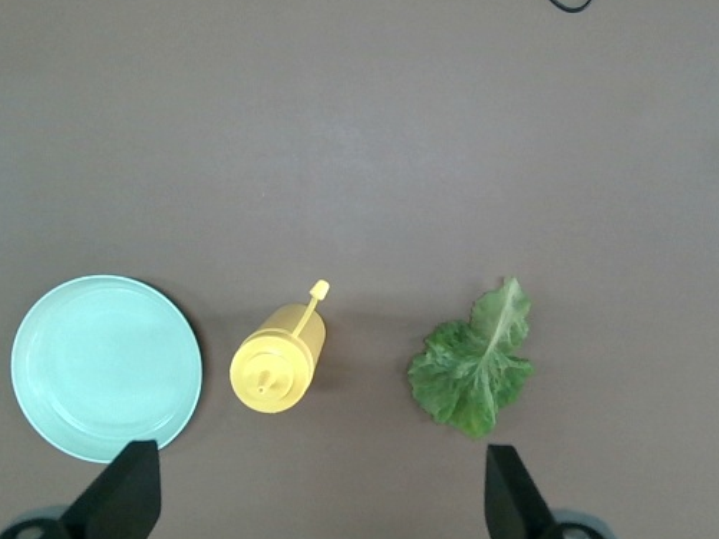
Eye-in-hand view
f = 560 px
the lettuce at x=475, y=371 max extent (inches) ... 6.3
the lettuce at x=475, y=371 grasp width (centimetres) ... 10.5
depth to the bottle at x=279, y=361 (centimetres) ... 41.8
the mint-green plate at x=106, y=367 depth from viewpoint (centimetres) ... 58.8
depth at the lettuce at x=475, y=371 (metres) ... 0.575
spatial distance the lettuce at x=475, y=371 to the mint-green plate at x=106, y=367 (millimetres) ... 390
